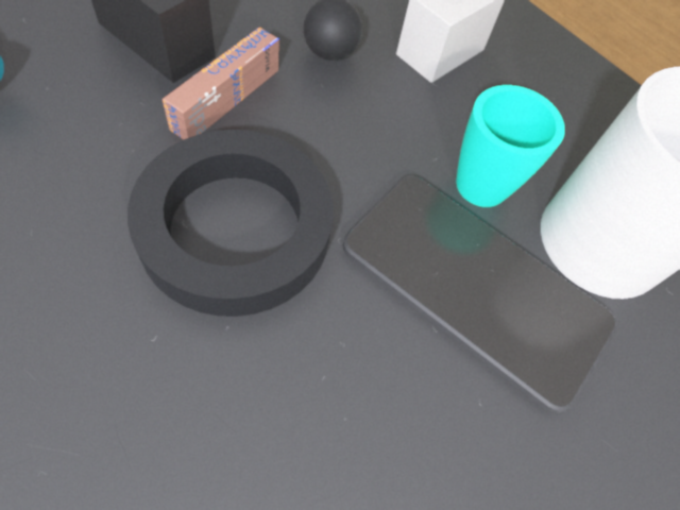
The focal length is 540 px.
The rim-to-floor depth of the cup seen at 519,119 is 5.8 centimeters.
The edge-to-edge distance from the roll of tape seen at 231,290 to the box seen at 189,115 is 1.5 centimeters.
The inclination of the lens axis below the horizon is 60 degrees.
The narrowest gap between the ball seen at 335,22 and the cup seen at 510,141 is 11.0 centimeters.
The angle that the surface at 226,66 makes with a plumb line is 90 degrees.
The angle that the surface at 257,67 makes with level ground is 90 degrees.
